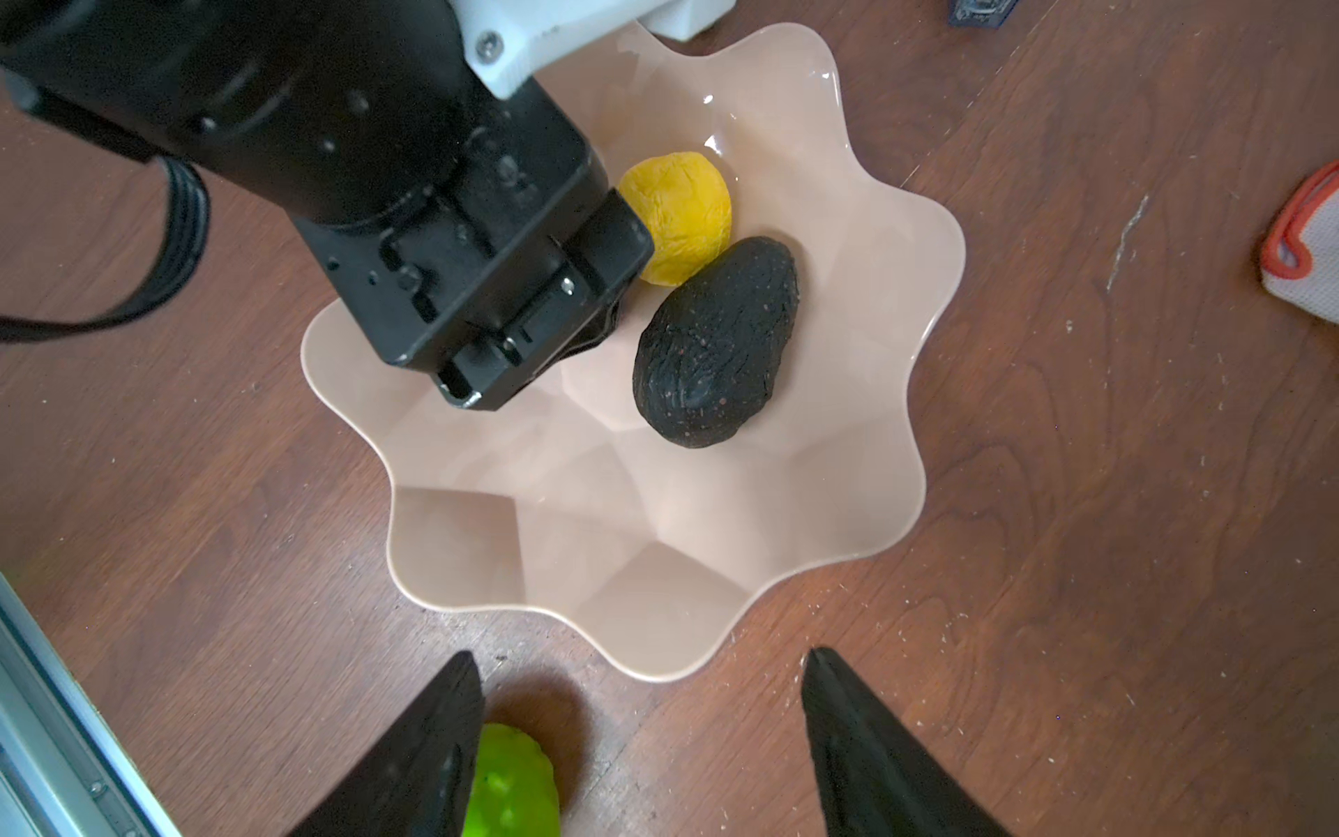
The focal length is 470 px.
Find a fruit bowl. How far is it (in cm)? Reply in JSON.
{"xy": [555, 513], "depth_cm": 21.1}
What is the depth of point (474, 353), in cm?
13.0
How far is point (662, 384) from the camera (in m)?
0.186
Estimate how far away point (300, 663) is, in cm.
24.5
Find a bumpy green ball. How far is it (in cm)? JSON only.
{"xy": [513, 794], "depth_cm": 18.3}
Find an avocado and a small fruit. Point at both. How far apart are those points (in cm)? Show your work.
Avocado: at (713, 341), depth ≈ 18.3 cm
Small fruit: at (676, 193), depth ≈ 19.8 cm
Difference across the image ≈ 6.2 cm
Depth difference = 19.8 - 18.3 = 1.5 cm
Straight-line distance = √(difference across the image² + depth difference²) = √(6.2² + 1.5²) = 6.4 cm
